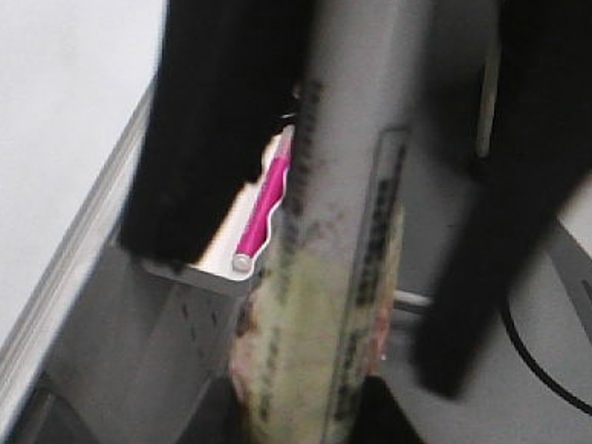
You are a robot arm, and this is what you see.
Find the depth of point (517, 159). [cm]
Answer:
About 7.9 cm
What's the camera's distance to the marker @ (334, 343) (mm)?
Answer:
About 86 mm
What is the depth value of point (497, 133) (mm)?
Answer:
About 79 mm
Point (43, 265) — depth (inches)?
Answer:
About 13.2 in
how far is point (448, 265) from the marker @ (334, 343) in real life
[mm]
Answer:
About 17 mm
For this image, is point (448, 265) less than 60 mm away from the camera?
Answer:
No
